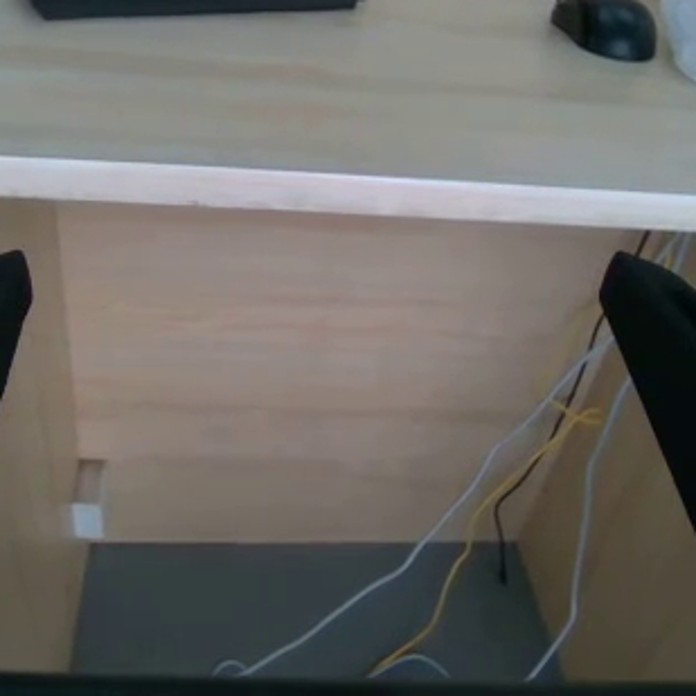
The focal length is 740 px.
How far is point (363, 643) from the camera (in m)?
1.137
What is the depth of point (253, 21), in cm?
46.8
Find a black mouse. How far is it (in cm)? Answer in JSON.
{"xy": [607, 19], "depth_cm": 48.6}
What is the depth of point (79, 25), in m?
0.429
